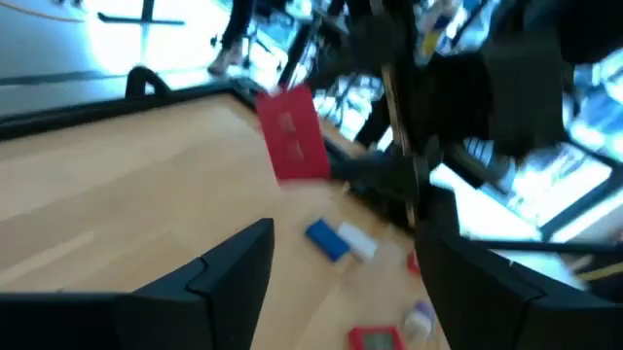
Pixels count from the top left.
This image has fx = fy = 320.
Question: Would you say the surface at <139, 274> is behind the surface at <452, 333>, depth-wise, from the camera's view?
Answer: yes

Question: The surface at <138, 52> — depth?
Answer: It's roughly 223.5 cm from the lens.

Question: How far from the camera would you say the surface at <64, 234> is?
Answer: Depth: 30.0 cm.

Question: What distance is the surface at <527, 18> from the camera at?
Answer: I'd estimate 19.4 cm.

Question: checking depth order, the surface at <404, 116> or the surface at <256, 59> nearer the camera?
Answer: The surface at <404, 116>, I think.

